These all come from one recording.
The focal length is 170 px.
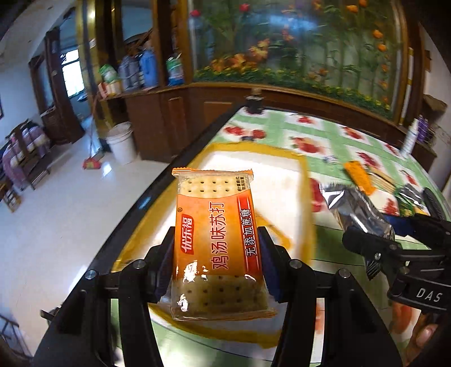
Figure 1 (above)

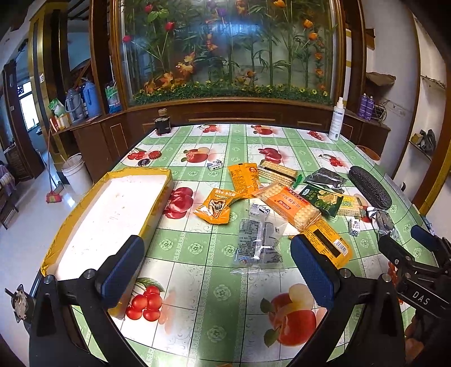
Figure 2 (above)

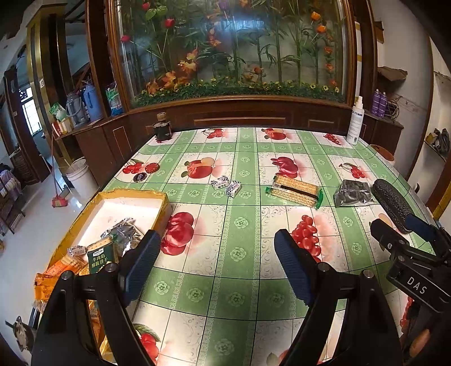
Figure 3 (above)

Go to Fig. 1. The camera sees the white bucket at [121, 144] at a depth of 1557 mm.
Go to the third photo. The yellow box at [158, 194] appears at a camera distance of 286 mm.
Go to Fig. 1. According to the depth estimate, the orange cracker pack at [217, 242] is 101 mm from the camera.
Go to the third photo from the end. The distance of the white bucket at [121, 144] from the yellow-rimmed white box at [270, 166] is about 1688 mm.
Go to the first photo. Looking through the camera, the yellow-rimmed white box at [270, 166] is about 314 mm away.
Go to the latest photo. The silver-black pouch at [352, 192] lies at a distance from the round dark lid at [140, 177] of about 479 mm.
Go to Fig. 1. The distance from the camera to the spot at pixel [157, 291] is 65 mm.
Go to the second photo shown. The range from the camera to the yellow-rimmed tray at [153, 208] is 261 mm.
